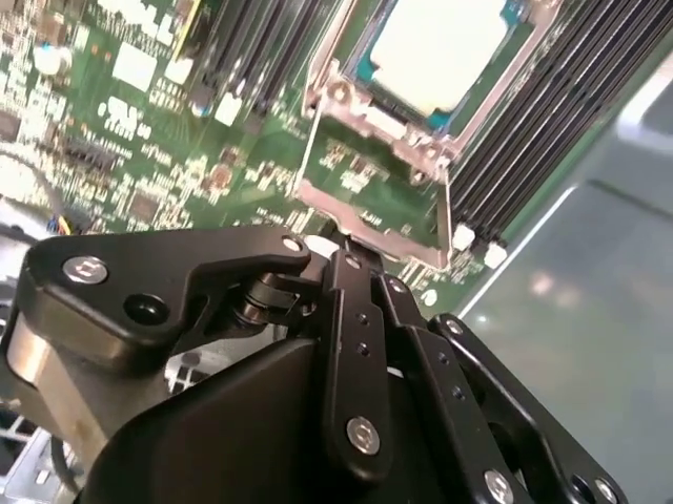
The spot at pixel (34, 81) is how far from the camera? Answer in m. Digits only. 0.156
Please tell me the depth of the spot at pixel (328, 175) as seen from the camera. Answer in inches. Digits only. 7.3
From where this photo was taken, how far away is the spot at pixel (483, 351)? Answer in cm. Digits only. 11.4
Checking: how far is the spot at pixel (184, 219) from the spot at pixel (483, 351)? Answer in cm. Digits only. 13.8
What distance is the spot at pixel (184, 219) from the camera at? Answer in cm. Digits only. 18.8
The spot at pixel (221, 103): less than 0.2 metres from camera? Yes.
